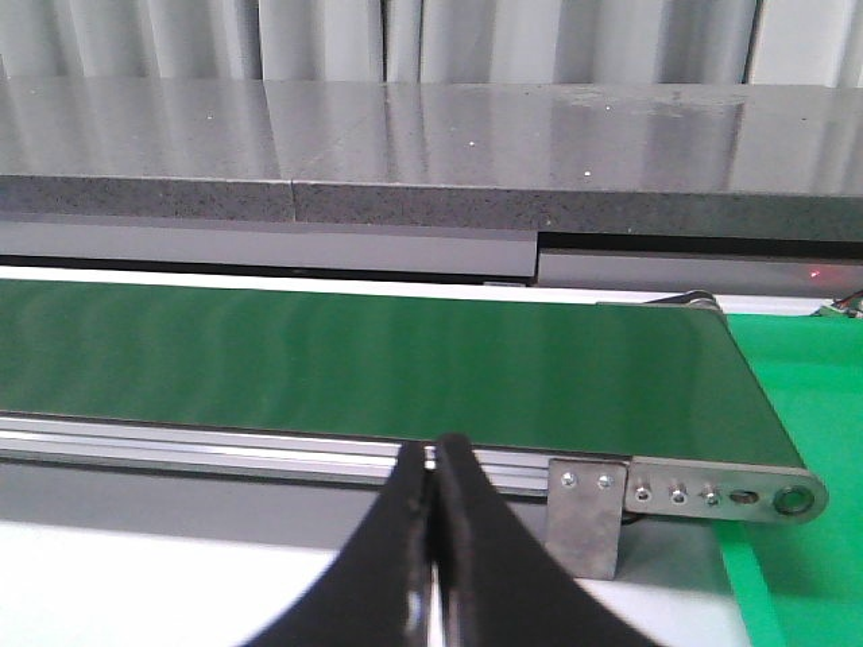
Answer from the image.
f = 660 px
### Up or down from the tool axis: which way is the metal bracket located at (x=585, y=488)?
down

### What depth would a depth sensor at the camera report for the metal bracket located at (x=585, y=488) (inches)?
11.8

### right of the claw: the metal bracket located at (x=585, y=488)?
yes

